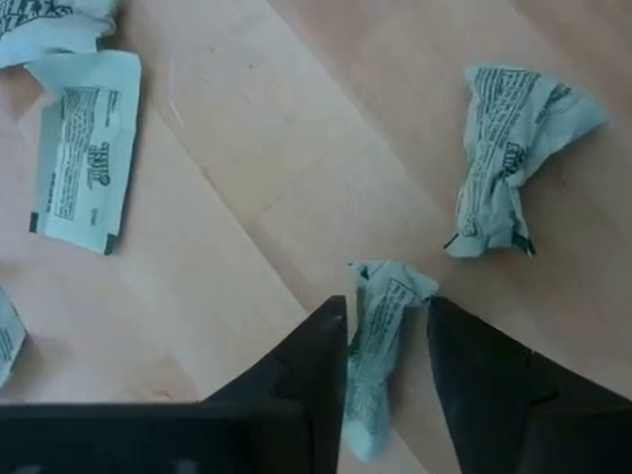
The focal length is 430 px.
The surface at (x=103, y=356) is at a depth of 14 centimetres.
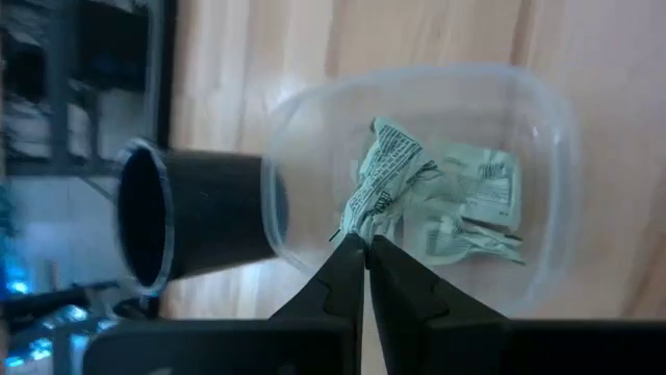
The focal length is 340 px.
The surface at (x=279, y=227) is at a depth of 24 centimetres.
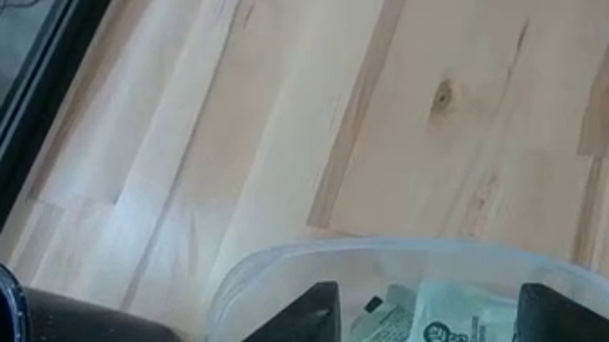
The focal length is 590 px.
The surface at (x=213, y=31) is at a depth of 36 centimetres.
